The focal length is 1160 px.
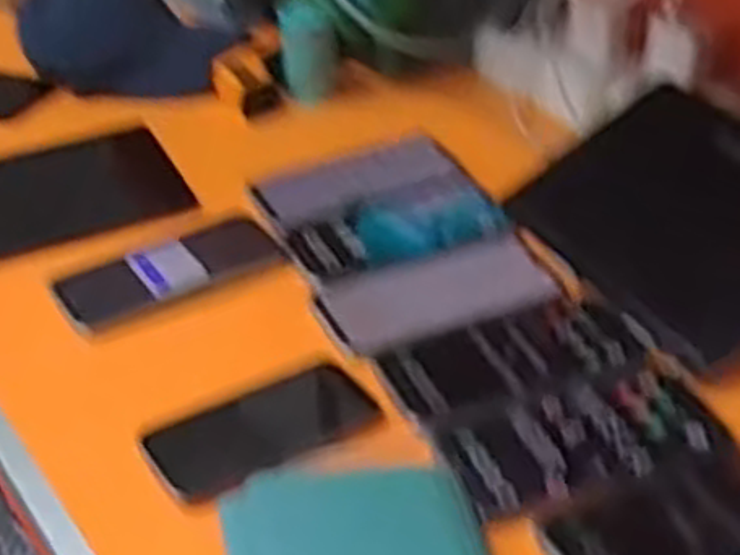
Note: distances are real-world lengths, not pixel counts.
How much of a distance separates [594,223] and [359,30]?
0.330m

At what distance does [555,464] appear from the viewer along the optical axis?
0.702 meters

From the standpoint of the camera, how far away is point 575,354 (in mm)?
780

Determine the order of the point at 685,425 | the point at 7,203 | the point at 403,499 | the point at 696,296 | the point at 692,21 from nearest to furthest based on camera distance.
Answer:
the point at 403,499, the point at 685,425, the point at 696,296, the point at 692,21, the point at 7,203

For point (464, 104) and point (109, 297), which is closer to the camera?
point (109, 297)

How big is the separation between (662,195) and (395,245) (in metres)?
0.195

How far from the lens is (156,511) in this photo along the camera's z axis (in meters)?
0.708

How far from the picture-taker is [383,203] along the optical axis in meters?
0.923

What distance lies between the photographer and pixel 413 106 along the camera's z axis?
1.097 m

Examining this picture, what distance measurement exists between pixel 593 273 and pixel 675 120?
0.143 m

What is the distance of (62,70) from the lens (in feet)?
3.651

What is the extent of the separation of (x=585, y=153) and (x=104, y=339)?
40.3 centimetres

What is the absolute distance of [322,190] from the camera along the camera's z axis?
93.8 cm

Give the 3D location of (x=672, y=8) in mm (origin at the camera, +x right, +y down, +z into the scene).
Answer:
(235, -209, 961)

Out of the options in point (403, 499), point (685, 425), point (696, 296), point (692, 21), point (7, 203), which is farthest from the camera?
point (7, 203)

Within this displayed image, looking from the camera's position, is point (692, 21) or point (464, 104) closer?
point (692, 21)

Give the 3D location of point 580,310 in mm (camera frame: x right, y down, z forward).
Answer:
(142, 24, 813)

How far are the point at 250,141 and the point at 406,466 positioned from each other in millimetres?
465

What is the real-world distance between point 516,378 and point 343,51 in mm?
447

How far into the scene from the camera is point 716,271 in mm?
807

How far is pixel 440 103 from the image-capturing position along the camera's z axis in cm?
109.9

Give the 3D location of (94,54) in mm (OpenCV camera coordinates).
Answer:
(-267, -216, 1121)

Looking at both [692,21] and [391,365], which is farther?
[692,21]
